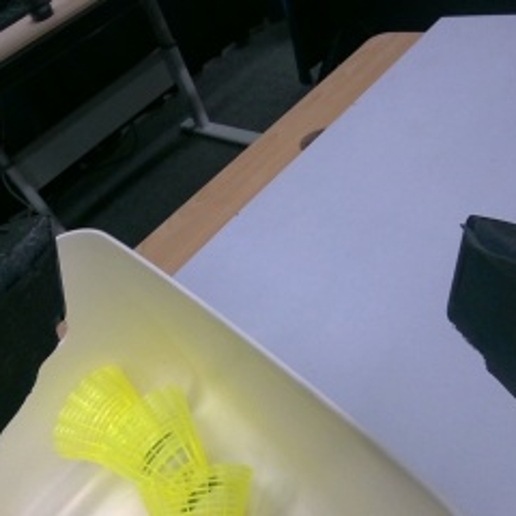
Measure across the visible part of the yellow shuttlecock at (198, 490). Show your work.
Real size: about 6.1 cm
Opposite edges: (140, 490), (248, 490)
Apparent size = 248 - 140 = 108 px
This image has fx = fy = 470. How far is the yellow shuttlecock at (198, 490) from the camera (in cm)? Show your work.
Depth = focal length * real size / apparent size = 470 * 6.1 / 108 = 26.5 cm
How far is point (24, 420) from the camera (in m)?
0.288
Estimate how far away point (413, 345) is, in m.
0.304
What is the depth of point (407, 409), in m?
0.278
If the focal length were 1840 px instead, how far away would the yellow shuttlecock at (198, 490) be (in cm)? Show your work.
Depth = focal length * real size / apparent size = 1840 * 6.1 / 108 = 103.9 cm
